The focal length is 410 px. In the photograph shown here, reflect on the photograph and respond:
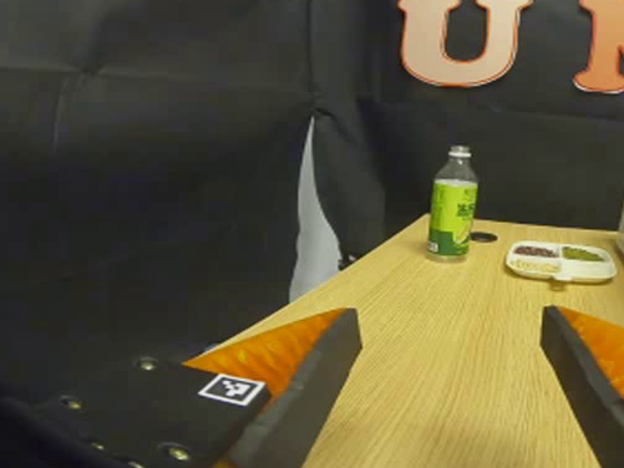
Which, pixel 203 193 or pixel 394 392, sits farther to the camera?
pixel 203 193

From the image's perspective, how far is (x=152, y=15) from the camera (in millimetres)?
665

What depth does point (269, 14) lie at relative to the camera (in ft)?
2.996

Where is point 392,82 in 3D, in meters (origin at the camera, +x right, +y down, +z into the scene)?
(0.201, -0.453, 0.966)

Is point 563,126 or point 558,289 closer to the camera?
point 558,289

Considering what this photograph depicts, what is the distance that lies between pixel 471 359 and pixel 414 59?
86.1 centimetres

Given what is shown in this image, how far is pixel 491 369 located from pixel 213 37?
0.892 metres

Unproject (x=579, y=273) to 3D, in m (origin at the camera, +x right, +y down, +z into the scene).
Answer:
(0.380, 0.083, 0.488)

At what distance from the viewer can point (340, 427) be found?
0.868 ft

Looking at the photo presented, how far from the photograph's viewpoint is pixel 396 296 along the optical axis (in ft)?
1.585

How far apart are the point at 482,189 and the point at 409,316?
62.8 centimetres

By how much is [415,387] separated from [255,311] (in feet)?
2.937

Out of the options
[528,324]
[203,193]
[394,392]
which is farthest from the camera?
[203,193]

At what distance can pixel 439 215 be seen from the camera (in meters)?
0.572

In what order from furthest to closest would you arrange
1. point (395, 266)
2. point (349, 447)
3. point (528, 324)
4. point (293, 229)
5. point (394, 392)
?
1. point (293, 229)
2. point (395, 266)
3. point (528, 324)
4. point (394, 392)
5. point (349, 447)

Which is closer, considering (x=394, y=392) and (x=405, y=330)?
(x=394, y=392)

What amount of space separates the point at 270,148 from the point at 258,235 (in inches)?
10.53

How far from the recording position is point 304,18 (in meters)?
1.016

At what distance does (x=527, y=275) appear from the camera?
0.520 metres

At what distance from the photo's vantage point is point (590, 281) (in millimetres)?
473

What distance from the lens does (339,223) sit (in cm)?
121.9

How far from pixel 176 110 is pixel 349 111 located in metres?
0.522

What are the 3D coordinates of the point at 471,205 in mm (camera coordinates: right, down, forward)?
(235, -44, 554)
